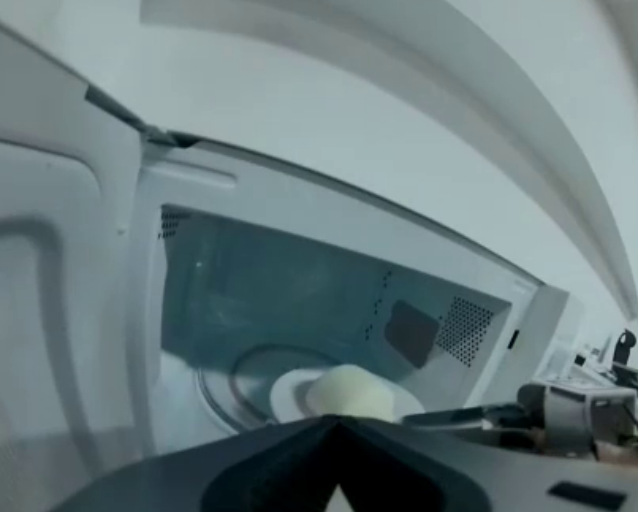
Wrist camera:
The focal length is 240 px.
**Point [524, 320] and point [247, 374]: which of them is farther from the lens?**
Point [247, 374] is further.

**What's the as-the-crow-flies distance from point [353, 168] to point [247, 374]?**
I'd say 41.0 cm.

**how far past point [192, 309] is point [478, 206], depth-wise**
I'd say 24.8 cm.

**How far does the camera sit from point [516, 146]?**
Maybe 57.5 cm.

